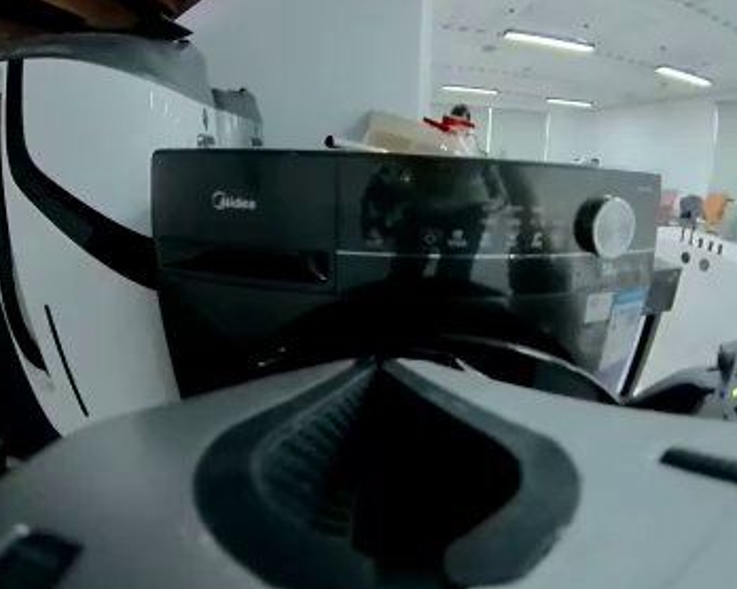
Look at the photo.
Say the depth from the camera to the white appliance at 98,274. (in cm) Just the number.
45.2
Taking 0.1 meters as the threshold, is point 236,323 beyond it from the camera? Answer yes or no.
yes
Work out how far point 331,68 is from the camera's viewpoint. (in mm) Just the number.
1358
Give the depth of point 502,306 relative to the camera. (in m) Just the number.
0.314
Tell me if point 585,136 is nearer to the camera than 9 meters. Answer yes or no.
yes
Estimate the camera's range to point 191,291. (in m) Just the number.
0.325
